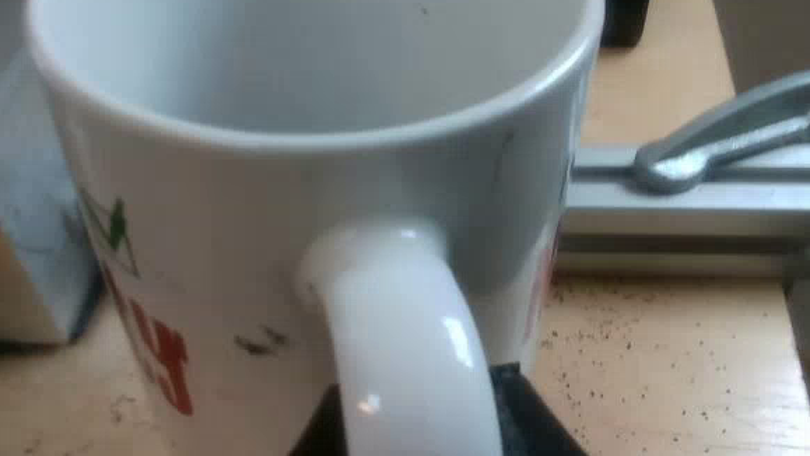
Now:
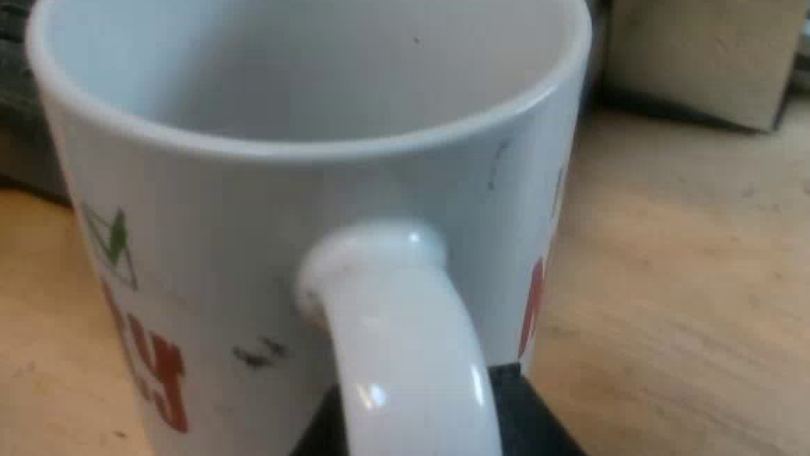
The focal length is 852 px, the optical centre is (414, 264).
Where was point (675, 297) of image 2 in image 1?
out of view
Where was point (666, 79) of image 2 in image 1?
out of view
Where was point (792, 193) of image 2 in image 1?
[89, 424]
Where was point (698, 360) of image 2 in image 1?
out of view
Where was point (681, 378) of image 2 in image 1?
out of view
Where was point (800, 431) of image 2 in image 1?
out of view
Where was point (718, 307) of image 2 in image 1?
out of view
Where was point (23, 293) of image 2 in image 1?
out of view
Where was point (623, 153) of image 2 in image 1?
out of view
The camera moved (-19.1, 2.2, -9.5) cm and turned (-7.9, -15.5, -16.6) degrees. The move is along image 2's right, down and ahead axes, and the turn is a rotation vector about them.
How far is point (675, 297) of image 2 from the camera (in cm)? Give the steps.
Same point in image 1: out of view, so can't triangulate
Depth by eye ≈ 34.2 cm
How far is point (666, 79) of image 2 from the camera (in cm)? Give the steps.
Same point in image 1: out of view, so can't triangulate
Depth by eye ≈ 38.6 cm
